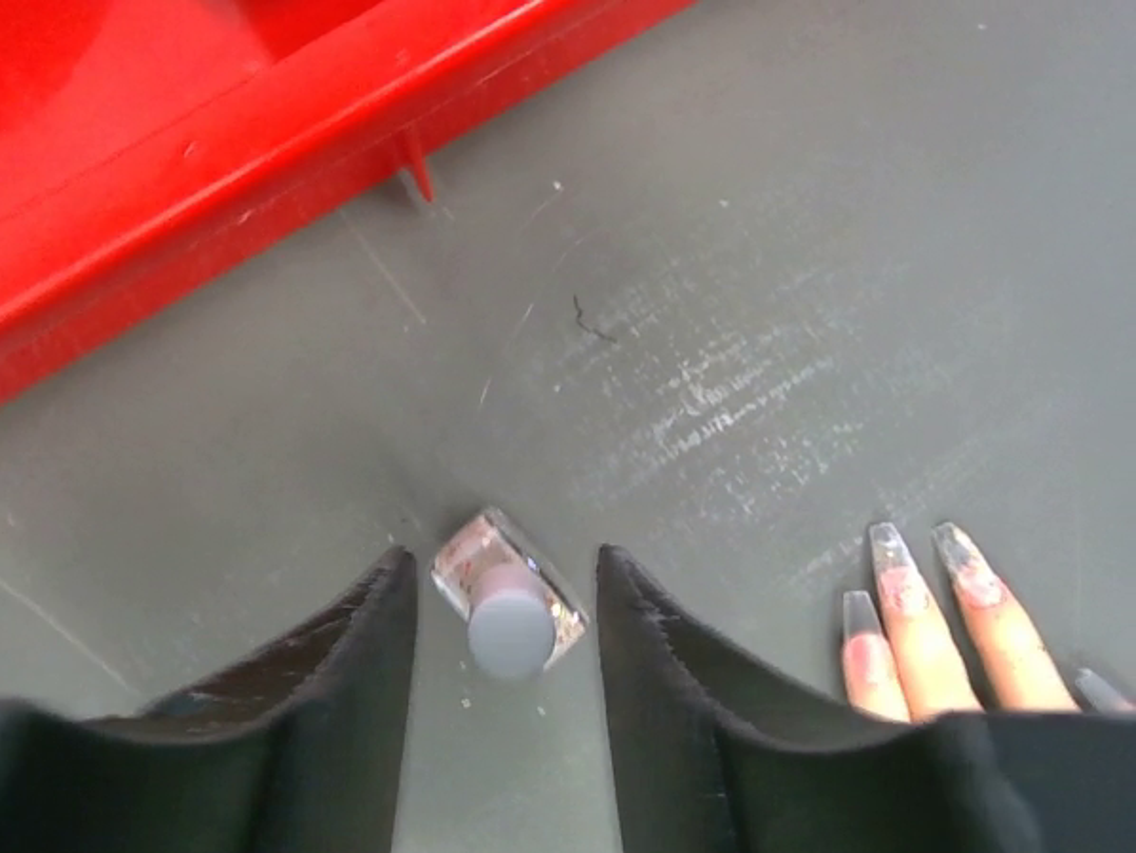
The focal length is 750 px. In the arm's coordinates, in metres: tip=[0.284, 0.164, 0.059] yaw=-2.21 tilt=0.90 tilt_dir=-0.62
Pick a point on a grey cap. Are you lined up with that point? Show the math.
Grey cap: pixel (511, 608)
Where the gripper would land, going straight down: (509, 563)
Offset right in the picture ≈ 0.001 m
Offset up in the picture ≈ -0.006 m
Picture right, in the arm's axes = (cos(yaw), sin(yaw)) = (cos(-2.21), sin(-2.21)) = (-0.597, -0.803)
Picture up, in the arm's axes = (-sin(yaw), cos(yaw)) = (0.803, -0.597)
Move = offset right · picture right + offset up · picture up = 0.001 · (-0.597, -0.803) + (-0.006) · (0.803, -0.597) = (-0.005, 0.003) m
Target = tip + move = (0.284, 0.164) + (-0.005, 0.003) = (0.279, 0.167) m
Distance to move = √((-0.005)² + 0.003²) = 0.006 m
Lined up (within 0.02 m)? 0.006 < 0.02, so yes
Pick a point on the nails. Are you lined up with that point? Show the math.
Nails: pixel (889, 551)
Where the gripper would land, going straight down: (509, 563)
Offset right in the picture ≈ 0.097 m
Offset up in the picture ≈ -0.001 m
Picture right, in the arm's axes = (cos(yaw), sin(yaw)) = (cos(-2.21), sin(-2.21)) = (-0.597, -0.803)
Picture up, in the arm's axes = (-sin(yaw), cos(yaw)) = (0.803, -0.597)
Move = offset right · picture right + offset up · picture up = 0.097 · (-0.597, -0.803) + (-0.001) · (0.803, -0.597) = (-0.059, -0.077) m
Target = tip + move = (0.284, 0.164) + (-0.059, -0.077) = (0.225, 0.087) m
Distance to move = √((-0.059)² + (-0.077)²) = 0.097 m
Lined up (within 0.02 m)? 0.097 ≥ 0.02, so no
